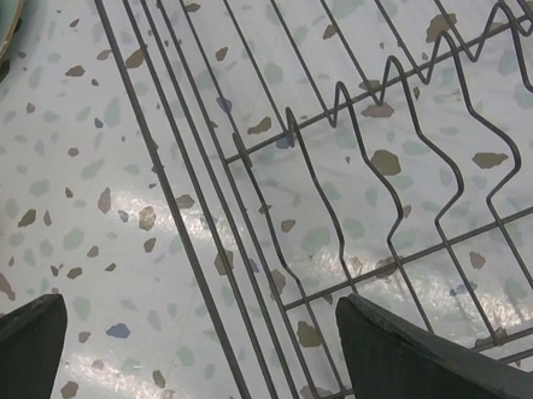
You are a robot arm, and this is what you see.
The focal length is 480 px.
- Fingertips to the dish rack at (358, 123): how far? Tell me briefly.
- Looks like 23.5 cm.
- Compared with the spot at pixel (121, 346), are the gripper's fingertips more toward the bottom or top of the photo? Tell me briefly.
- The gripper's fingertips are closer to the top edge than the spot at pixel (121, 346).
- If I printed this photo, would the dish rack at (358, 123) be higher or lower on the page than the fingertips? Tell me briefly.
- The dish rack at (358, 123) is higher in the photo.
